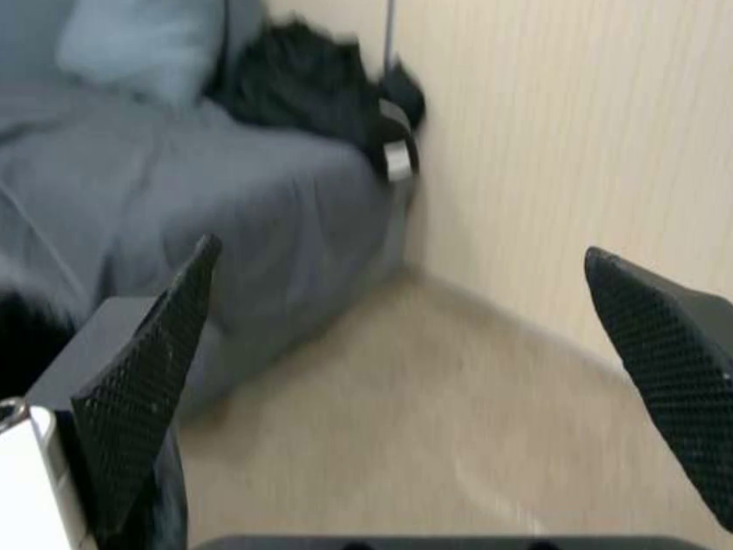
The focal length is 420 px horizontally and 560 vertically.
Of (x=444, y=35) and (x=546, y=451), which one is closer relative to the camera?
(x=546, y=451)

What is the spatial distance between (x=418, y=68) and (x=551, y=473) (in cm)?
74.9

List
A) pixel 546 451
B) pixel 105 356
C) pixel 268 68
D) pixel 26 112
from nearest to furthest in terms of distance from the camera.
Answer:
1. pixel 105 356
2. pixel 546 451
3. pixel 26 112
4. pixel 268 68

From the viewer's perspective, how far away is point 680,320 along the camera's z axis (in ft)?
0.278

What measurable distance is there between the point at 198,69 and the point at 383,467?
92.7 cm

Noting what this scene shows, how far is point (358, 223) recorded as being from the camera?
2.885 ft

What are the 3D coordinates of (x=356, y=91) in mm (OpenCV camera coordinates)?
(-23, -328, 1020)

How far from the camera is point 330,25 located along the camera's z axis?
3.894ft

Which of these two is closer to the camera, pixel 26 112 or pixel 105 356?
pixel 105 356

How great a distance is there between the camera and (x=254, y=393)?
0.774 m

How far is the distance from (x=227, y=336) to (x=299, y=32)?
2.388 feet

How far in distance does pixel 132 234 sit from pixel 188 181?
13.3cm

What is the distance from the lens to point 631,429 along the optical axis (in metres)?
0.762

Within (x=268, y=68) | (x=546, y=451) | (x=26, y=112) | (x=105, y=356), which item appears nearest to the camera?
(x=105, y=356)

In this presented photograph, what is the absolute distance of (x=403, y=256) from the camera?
3.923 feet

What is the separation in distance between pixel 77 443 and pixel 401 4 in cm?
111.9

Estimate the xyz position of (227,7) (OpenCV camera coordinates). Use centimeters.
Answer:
(-38.8, -56.3, 119.1)

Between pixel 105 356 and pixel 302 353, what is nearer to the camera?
pixel 105 356

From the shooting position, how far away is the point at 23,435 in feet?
0.224

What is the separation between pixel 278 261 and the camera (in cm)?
70.6

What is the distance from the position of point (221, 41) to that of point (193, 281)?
123.6cm

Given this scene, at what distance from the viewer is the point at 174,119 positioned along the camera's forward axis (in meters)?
0.944

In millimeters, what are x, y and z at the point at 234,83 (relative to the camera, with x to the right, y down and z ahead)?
(-348, -378, 1122)
